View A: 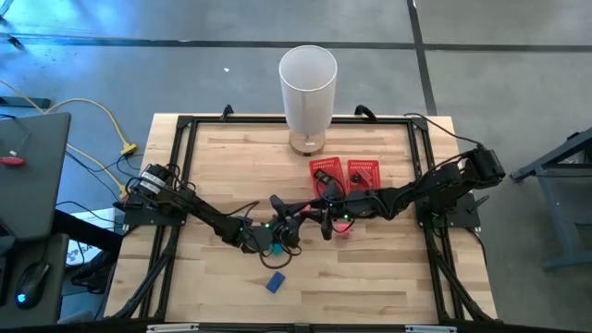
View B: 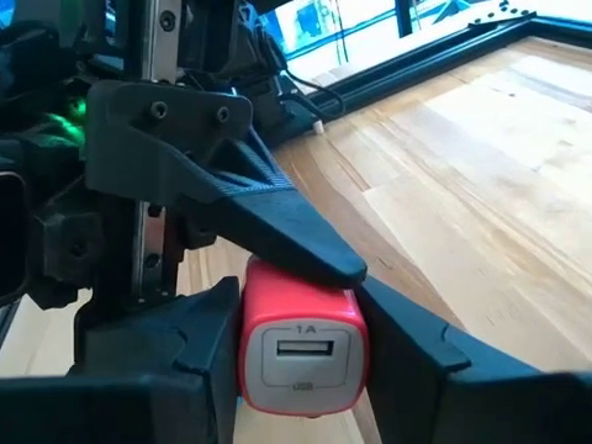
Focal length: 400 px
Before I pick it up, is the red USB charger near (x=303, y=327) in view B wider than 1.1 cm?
Yes
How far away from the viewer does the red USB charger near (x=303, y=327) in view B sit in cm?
8.1
